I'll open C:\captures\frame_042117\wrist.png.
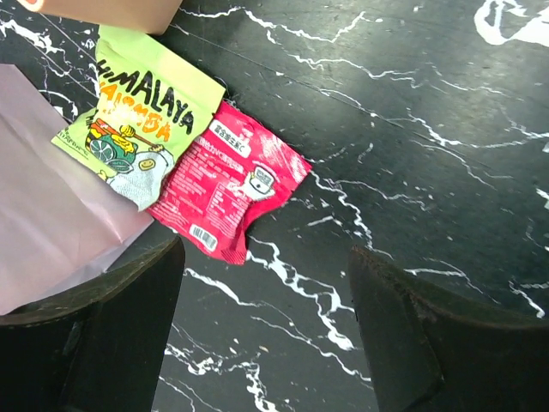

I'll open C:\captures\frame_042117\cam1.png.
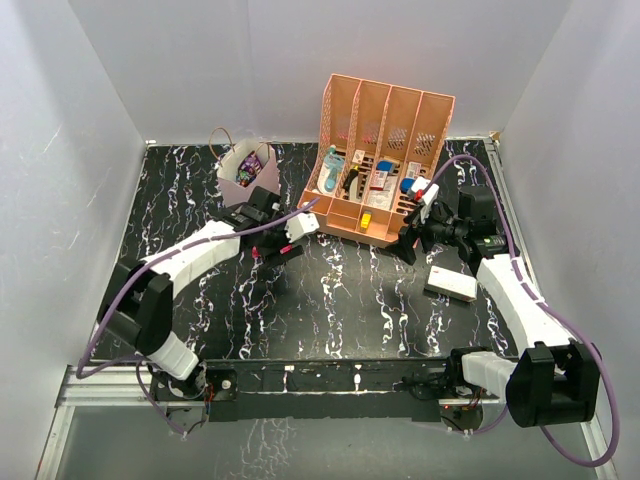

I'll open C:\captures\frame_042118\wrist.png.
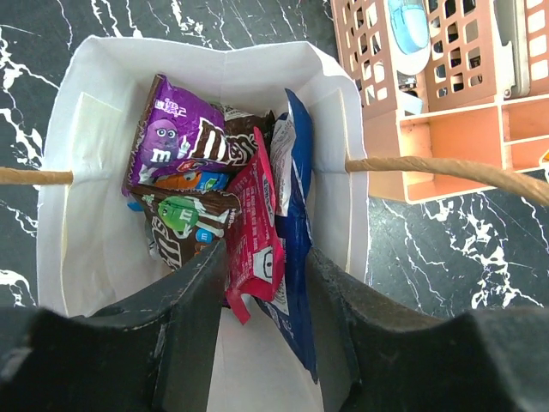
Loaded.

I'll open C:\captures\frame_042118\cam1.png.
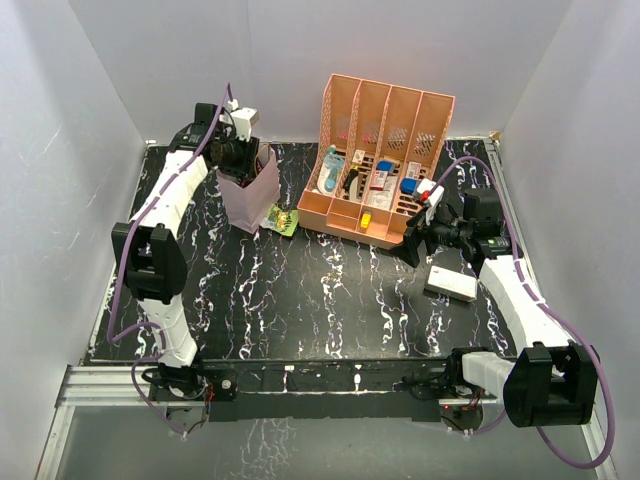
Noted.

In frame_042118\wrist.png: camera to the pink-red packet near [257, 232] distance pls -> Roughly 17.0 cm from the viewpoint.
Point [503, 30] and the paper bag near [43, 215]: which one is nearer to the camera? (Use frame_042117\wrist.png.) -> Point [503, 30] is in front.
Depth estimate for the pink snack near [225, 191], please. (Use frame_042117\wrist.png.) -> I'd estimate 21.7 cm.
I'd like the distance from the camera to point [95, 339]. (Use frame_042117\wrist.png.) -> Roughly 7.5 cm from the viewpoint.
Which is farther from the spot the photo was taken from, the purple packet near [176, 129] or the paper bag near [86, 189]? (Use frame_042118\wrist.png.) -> The purple packet is farther.
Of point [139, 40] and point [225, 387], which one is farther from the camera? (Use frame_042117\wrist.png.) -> It's point [225, 387].
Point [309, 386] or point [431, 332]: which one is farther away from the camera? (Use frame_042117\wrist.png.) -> Point [309, 386] is further.
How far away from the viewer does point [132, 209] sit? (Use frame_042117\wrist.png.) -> It's roughly 24.8 cm from the lens.
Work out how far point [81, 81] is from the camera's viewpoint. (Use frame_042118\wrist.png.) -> I'd say 10.9 cm.
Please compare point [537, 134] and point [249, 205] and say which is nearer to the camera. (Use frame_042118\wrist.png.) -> I'd say point [249, 205].
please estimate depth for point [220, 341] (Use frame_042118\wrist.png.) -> That's 19.9 cm.
